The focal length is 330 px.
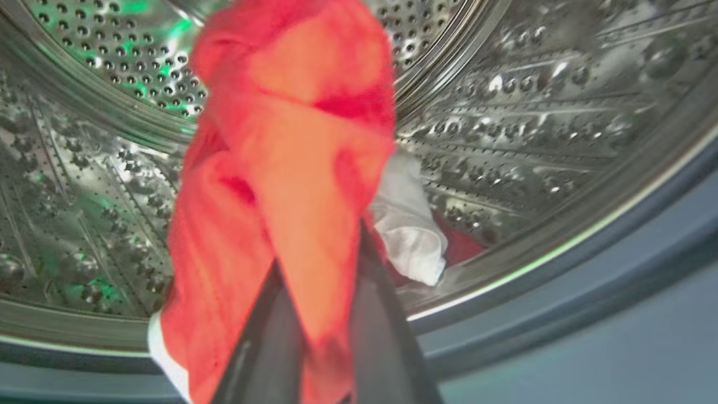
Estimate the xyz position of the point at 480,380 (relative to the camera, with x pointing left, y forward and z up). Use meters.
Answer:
(-0.057, 0.162, -0.084)

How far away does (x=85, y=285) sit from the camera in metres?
0.17

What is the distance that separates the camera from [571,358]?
0.471ft

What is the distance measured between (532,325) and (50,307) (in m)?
0.23

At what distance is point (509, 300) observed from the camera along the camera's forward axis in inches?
6.91

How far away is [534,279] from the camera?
17.3 cm

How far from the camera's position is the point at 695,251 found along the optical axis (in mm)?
122

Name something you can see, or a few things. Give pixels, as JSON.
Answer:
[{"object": "clothes", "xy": [289, 125]}, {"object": "steel drum", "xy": [73, 178]}]

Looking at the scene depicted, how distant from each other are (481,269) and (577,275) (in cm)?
5.5

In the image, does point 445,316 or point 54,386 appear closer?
point 54,386

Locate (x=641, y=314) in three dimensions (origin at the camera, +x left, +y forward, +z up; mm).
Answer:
(-107, 131, -43)

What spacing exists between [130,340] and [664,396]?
23.1cm

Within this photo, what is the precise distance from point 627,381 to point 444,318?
0.08 m

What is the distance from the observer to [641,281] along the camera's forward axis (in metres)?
0.14

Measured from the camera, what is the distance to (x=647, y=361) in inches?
4.90

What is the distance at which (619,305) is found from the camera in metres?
0.14

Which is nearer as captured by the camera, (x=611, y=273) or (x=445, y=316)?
(x=611, y=273)
